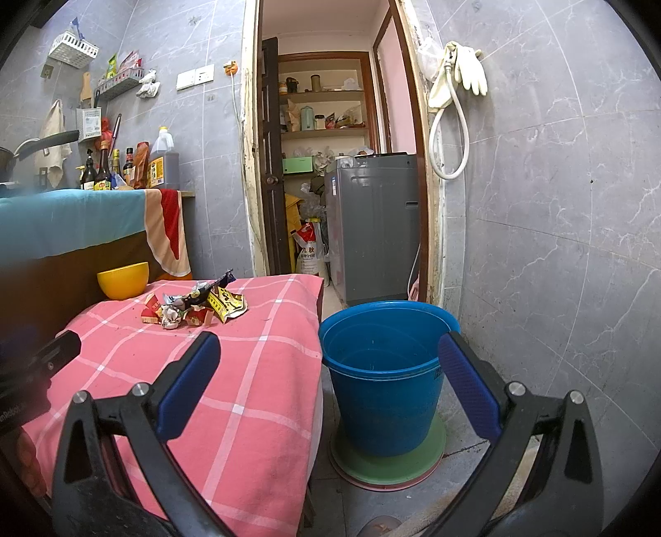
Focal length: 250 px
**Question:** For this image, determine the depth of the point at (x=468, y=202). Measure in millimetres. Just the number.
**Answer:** 861

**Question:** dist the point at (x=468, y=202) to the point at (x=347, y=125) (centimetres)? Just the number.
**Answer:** 149.5

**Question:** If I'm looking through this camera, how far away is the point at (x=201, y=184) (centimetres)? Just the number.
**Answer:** 83.4

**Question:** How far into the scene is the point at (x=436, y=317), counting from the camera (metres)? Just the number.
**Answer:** 0.456

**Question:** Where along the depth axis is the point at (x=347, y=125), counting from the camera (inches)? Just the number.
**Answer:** 77.1

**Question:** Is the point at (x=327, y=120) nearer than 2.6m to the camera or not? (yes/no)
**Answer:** Yes

